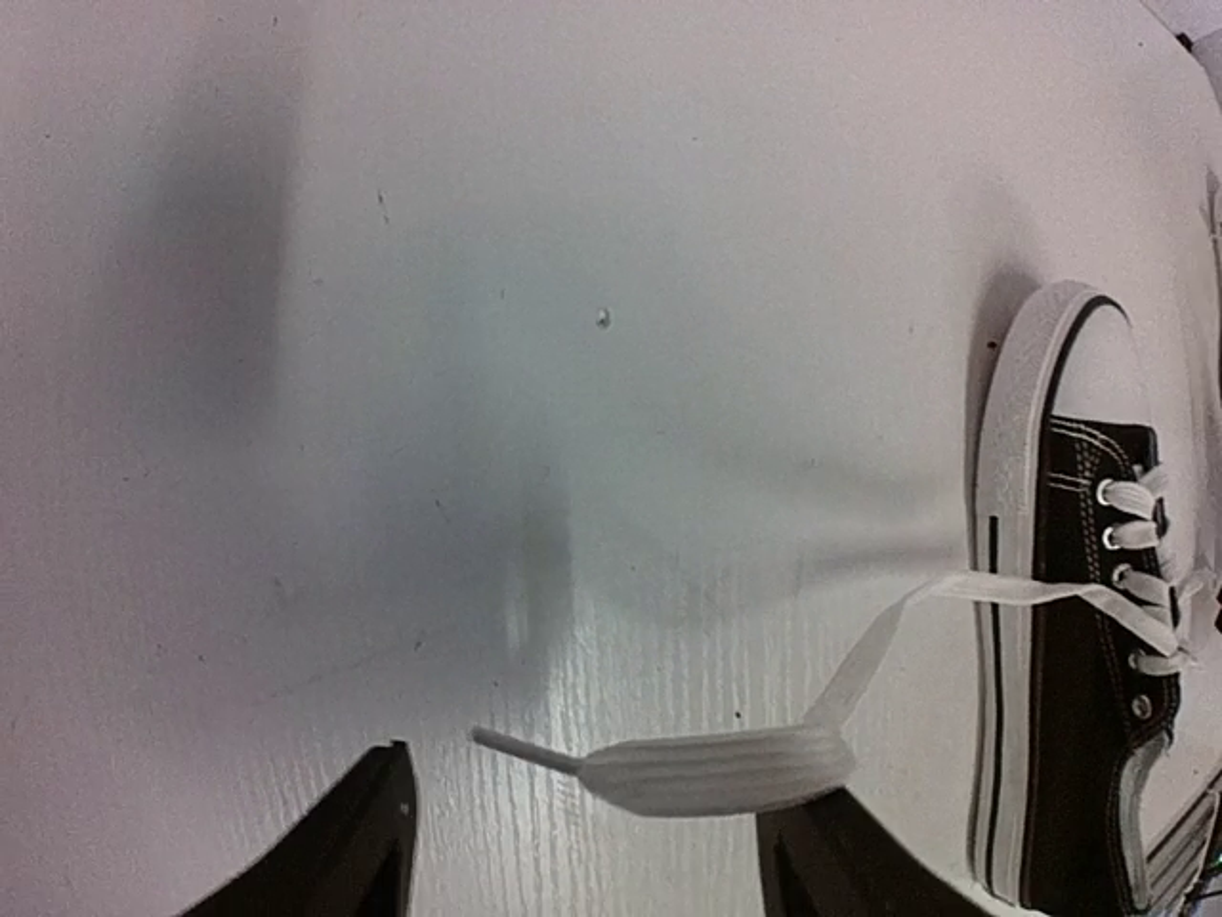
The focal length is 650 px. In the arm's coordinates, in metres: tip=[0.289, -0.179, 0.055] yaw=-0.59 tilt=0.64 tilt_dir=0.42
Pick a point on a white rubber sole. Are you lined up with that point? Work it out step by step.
White rubber sole: pixel (1007, 463)
Where the gripper would land if lowered vertically: (509, 685)
Gap right in the picture ≈ 0.161 m
Gap up in the picture ≈ 0.055 m
Picture right, in the arm's axes = (cos(yaw), sin(yaw)) = (cos(-0.59), sin(-0.59)) = (0.831, -0.556)
Picture up, in the arm's axes = (-sin(yaw), cos(yaw)) = (0.556, 0.831)
Move = gap right * picture right + gap up * picture up = 0.161 * (0.831, -0.556) + 0.055 * (0.556, 0.831) = (0.164, -0.044) m
Goal = tip + move = (0.289, -0.179) + (0.164, -0.044) = (0.453, -0.223) m
Distance to move = sqrt(0.164^2 + (-0.044)^2) = 0.170 m
Lined up (within 0.02 m)? 0.170 >= 0.02, so no
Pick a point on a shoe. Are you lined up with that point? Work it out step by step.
Shoe: pixel (1079, 702)
Where the gripper would land if lowered vertically: (509, 685)
Gap right in the picture ≈ 0.192 m
Gap up in the picture ≈ -0.032 m
Picture right, in the arm's axes = (cos(yaw), sin(yaw)) = (cos(-0.59), sin(-0.59)) = (0.831, -0.556)
Picture up, in the arm's axes = (-sin(yaw), cos(yaw)) = (0.556, 0.831)
Move = gap right * picture right + gap up * picture up = 0.192 * (0.831, -0.556) + (-0.032) * (0.556, 0.831) = (0.142, -0.133) m
Goal = tip + move = (0.289, -0.179) + (0.142, -0.133) = (0.431, -0.312) m
Distance to move = sqrt(0.142^2 + (-0.133)^2) = 0.195 m
Lined up (within 0.02 m)? 0.195 >= 0.02, so no
